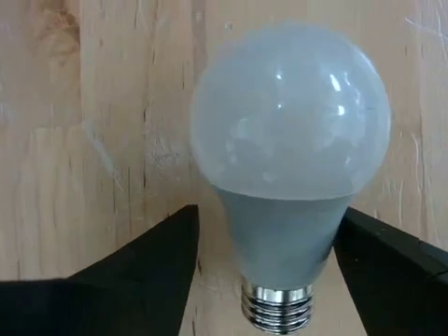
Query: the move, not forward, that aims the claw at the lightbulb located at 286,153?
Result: Right 0.2 cm, up 2.8 cm
